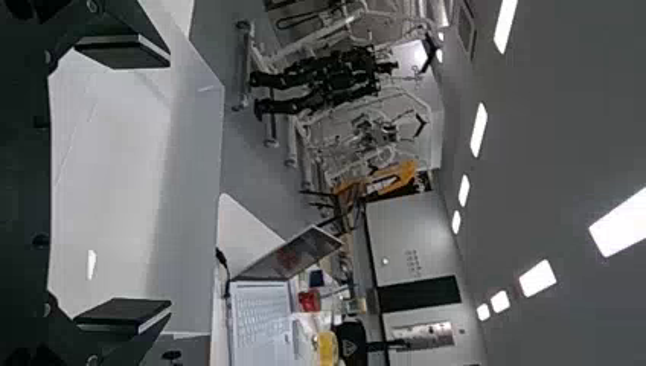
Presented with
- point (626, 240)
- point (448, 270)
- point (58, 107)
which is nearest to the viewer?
point (58, 107)

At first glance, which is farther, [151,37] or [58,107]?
[58,107]

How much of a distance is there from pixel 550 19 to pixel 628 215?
179.9 centimetres

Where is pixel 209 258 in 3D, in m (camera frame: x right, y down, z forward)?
(-0.129, 0.084, 0.361)

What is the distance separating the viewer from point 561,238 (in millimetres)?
3208

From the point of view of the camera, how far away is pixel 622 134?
92.24 inches

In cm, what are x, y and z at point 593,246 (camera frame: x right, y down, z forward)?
(225.7, 54.9, 278.1)

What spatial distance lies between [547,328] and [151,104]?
14.959 ft

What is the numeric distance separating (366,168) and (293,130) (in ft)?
4.02

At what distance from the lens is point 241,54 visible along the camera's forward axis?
10.139ft

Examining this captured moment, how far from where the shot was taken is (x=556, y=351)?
3.54 metres

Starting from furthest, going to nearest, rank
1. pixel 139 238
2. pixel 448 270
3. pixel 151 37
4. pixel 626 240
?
pixel 448 270, pixel 626 240, pixel 139 238, pixel 151 37

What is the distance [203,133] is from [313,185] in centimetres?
406.6

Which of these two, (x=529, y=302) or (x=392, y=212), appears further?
(x=392, y=212)

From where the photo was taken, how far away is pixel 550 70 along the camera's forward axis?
3.03 m

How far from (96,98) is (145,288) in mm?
218

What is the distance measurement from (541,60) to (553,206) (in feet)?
4.69

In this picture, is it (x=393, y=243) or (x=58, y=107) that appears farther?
(x=393, y=243)

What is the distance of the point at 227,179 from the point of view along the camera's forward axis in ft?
7.83

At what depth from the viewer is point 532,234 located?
3.76m

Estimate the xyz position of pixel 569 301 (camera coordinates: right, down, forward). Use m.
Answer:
(2.375, 1.176, 3.223)

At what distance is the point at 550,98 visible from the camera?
308.4 centimetres

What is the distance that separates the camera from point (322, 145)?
4560 millimetres
